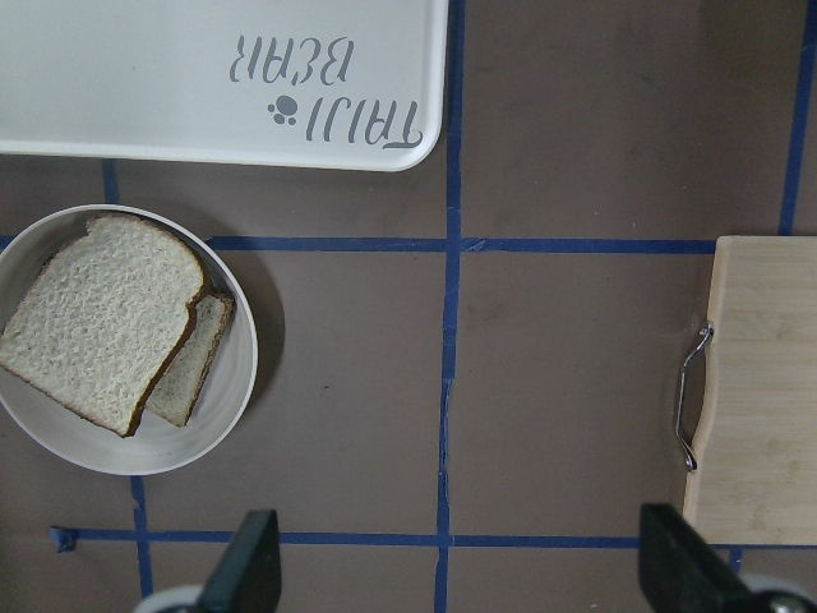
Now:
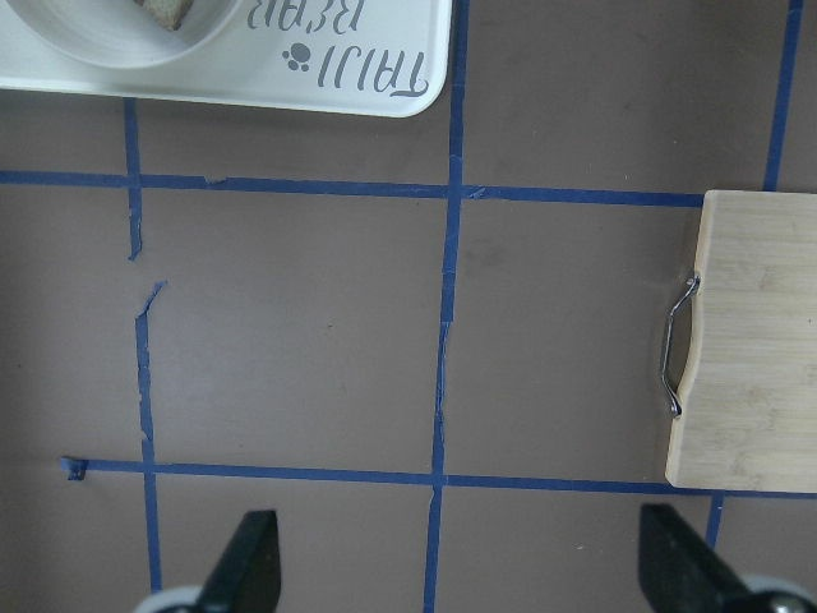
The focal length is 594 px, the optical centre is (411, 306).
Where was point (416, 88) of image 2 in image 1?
[410, 139]
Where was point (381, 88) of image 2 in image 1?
[372, 141]
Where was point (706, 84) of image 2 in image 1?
[716, 127]
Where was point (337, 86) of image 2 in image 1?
[326, 139]
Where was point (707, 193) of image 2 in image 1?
[720, 240]
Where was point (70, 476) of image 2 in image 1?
[60, 548]
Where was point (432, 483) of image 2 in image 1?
[437, 544]
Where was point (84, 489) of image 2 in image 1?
[75, 560]
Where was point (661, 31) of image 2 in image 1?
[667, 72]
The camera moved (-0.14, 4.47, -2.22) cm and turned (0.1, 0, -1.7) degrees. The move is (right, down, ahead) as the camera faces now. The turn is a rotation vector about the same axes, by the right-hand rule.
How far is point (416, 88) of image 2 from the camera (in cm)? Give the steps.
Match in image 1: (410, 139)
Lens distortion: small
Without the rotation = (410, 139) rotated by (-0.1, 0, 1.7) degrees = (415, 140)
Disparity in y = 140 - 88 = 52 px
Pixels from centre = 140 - 306 = -166 px
Depth = (focal length × move down - pixels from centre × move ahead) / disparity = (594 × 4.47 - (-166) × (-2.22)) / 52 = (2655.18 - 368.52) / 52 = 2286.66 / 52 = 44.0 cm
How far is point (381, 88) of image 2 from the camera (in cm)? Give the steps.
Match in image 1: (372, 141)
Lens distortion: small
Without the rotation = (372, 141) rotated by (-0.1, 0, 1.7) degrees = (377, 141)
Disparity in y = 141 - 88 = 53 px
Pixels from centre = 141 - 306 = -165 px
Depth = (focal length × move down - pixels from centre × move ahead) / disparity = (594 × 4.47 - (-165) × (-2.22)) / 53 = (2655.18 - 366.3) / 53 = 2288.88 / 53 = 43.2 cm
